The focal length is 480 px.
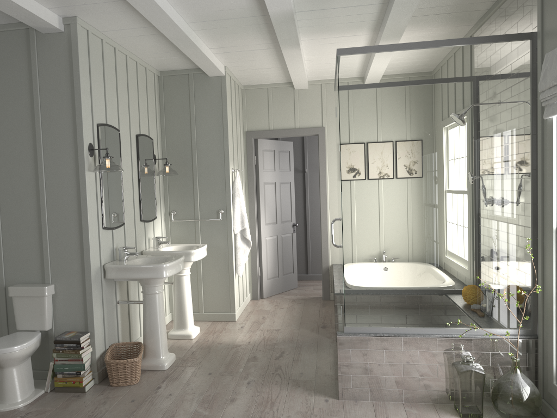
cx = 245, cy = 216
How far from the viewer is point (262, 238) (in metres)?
6.33

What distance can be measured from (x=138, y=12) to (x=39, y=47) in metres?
0.82

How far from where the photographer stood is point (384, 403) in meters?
3.21

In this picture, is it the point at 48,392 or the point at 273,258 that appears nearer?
the point at 48,392

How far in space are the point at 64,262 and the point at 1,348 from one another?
2.44 feet

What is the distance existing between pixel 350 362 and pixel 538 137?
6.07ft

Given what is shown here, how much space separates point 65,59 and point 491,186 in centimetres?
313

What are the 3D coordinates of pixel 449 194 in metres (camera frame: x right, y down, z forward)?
(1.33, -0.14, 3.12)

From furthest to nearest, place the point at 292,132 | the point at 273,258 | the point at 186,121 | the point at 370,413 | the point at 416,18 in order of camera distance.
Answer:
1. the point at 273,258
2. the point at 292,132
3. the point at 186,121
4. the point at 416,18
5. the point at 370,413

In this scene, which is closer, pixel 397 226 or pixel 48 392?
pixel 397 226

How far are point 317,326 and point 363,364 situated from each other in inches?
69.9

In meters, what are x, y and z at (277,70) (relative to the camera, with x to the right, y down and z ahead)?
(0.37, -1.65, 5.44)

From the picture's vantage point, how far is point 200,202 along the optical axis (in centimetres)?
532

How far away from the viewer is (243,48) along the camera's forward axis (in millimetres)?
4524

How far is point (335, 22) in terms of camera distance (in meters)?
3.89

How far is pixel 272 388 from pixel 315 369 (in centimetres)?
50

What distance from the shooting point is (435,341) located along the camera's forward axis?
315cm

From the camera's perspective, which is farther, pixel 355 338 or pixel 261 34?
pixel 261 34

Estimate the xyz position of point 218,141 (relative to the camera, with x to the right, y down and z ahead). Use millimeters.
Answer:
(-287, -814, 5238)

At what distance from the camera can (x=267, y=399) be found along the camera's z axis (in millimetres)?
3340

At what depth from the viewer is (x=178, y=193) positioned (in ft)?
17.6

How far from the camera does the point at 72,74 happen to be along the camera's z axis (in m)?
3.60

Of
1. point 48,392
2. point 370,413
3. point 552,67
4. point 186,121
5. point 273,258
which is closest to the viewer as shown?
point 552,67
